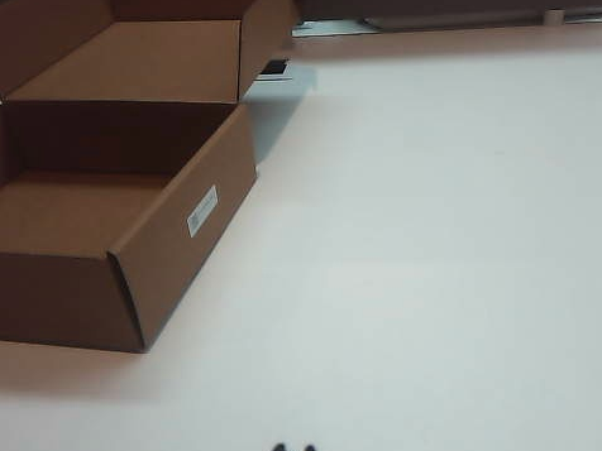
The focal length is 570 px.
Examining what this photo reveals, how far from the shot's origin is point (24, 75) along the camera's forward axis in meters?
0.491

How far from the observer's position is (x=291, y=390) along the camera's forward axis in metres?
0.271

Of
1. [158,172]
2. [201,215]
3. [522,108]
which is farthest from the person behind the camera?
[522,108]

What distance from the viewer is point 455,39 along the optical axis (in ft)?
2.269

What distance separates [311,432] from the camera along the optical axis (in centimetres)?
25.0

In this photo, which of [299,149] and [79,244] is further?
[299,149]

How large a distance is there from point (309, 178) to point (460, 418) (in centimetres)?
23.8

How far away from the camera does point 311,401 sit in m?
0.264

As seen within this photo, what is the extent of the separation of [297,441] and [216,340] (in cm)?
8.0

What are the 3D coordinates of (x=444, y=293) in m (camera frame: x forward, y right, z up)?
(0.315, 0.080, -0.038)

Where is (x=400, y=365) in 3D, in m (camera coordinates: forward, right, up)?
(0.275, 0.048, -0.068)

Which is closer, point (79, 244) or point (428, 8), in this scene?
point (79, 244)

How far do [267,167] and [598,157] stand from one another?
25.6 centimetres

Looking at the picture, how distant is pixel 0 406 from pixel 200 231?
13.4cm

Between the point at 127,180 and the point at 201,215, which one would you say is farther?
the point at 127,180

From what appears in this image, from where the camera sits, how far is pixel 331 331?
0.301 metres

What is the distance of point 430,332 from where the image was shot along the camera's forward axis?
0.291 m

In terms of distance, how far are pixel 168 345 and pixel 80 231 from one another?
14.4cm

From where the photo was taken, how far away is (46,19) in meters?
0.514

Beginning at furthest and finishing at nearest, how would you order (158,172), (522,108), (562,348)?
(522,108)
(158,172)
(562,348)

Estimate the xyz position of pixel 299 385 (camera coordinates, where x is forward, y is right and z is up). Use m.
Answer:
(0.273, -0.001, -0.077)

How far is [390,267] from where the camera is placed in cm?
34.0

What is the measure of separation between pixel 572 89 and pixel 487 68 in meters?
0.097
